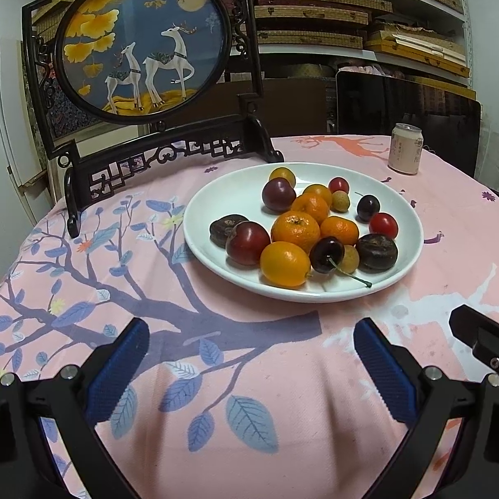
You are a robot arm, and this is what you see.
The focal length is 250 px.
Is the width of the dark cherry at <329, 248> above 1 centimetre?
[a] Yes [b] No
[a]
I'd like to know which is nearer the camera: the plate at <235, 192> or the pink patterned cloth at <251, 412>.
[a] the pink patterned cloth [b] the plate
[a]
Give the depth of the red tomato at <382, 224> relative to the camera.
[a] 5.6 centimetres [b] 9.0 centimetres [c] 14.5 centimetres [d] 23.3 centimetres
[d]
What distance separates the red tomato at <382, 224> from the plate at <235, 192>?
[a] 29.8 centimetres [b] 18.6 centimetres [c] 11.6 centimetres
[b]
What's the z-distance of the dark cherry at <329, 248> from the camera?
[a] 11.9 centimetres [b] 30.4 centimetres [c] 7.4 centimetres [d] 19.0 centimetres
[d]
